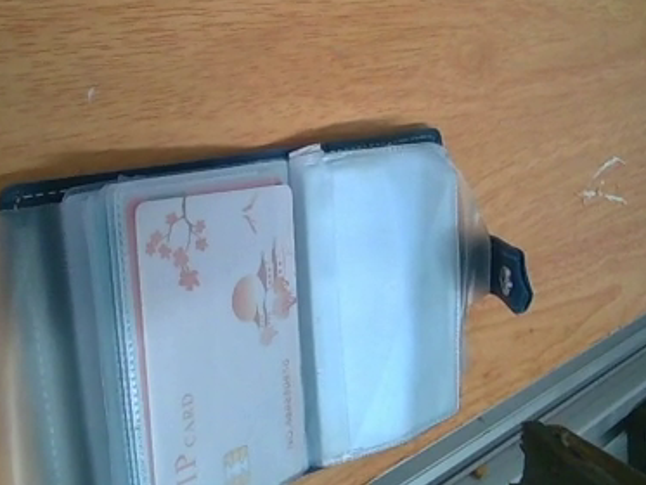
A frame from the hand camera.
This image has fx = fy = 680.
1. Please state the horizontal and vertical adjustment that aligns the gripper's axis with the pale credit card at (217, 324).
Left by 0.5 cm and down by 2.9 cm.
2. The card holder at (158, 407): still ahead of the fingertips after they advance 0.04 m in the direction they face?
Yes.
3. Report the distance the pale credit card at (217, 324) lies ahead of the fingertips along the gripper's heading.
Approximately 7.5 cm.
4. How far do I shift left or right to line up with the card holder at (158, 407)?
Left by 1.9 cm.
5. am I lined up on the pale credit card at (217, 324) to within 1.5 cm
No.
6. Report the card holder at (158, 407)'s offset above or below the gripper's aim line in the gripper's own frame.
Down by 4.1 cm.
